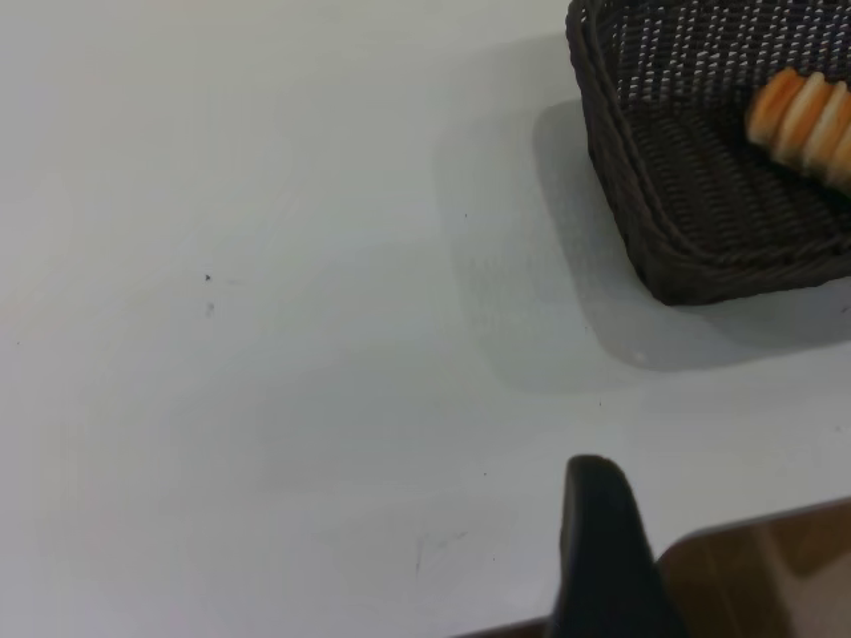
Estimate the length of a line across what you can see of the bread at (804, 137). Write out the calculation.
True size ~ 5.3 cm
Opposite edges: (792, 168), (829, 82)
Size in pixels = sqrt((829 - 792)**2 + (168 - 82)**2) = 94 px
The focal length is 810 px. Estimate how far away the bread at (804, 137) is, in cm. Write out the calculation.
Depth = focal length * true size / size in pixels = 810 * 5.3 / 94 = 45.7 cm
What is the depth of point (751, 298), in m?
0.475
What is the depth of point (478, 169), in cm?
52.6
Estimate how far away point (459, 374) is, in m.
0.458
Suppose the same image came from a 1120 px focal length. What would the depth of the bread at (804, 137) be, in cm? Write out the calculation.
Depth = focal length * true size / size in pixels = 1120 * 5.3 / 94 = 63.1 cm
